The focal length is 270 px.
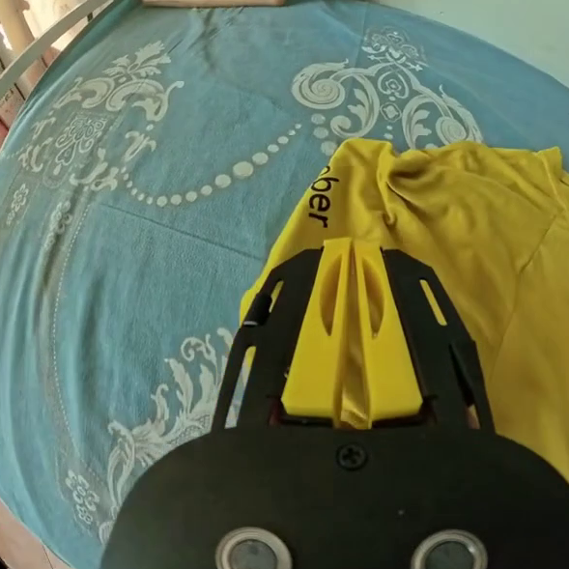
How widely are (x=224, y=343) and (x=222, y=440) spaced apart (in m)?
0.21

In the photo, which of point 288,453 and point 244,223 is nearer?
point 288,453

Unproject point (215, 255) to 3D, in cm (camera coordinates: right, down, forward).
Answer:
(-7.2, -2.9, 28.2)

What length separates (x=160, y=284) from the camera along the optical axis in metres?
0.28

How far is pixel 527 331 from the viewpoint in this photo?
0.23 metres

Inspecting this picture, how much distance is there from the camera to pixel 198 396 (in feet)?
0.82

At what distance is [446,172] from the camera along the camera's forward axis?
0.27 meters

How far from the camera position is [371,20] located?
38.1 cm

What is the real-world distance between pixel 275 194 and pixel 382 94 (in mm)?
244

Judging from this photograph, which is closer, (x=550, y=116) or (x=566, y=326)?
(x=566, y=326)

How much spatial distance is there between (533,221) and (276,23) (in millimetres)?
590

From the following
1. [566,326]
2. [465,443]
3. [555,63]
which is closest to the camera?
[465,443]

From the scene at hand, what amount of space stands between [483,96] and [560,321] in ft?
1.37

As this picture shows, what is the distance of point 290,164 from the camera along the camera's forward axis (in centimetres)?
30.3

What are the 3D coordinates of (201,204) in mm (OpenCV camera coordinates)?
(-97, -87, 297)

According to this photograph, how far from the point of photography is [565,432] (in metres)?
0.19

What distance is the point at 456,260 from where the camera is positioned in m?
0.25

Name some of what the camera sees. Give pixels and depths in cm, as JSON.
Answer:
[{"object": "yellow short-sleeve shirt", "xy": [561, 321], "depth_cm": 22.4}, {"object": "blue patterned bed sheet", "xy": [127, 263], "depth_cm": 28.6}]
